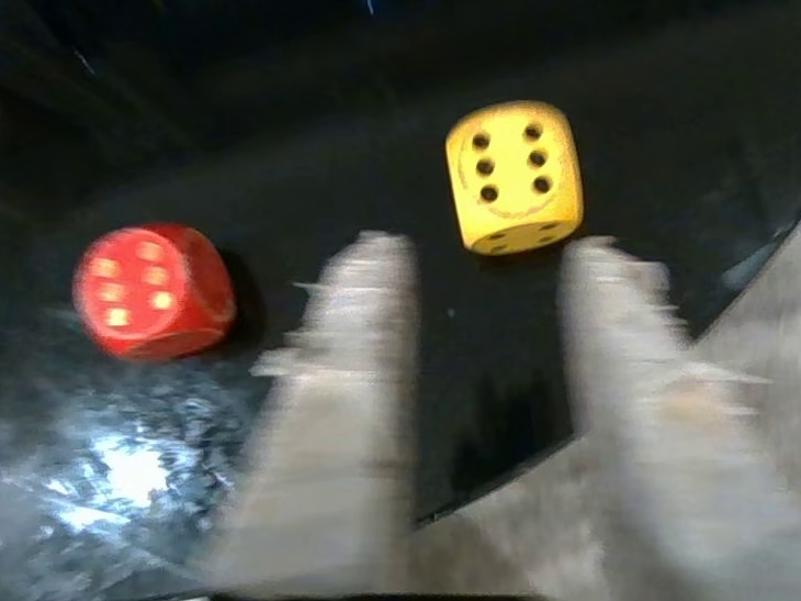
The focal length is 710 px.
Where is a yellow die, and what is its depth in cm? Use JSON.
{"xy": [514, 179], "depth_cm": 29.3}
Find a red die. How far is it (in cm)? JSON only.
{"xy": [154, 290], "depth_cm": 30.4}
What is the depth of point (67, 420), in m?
0.352
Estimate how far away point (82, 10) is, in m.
0.394
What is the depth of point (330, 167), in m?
0.359
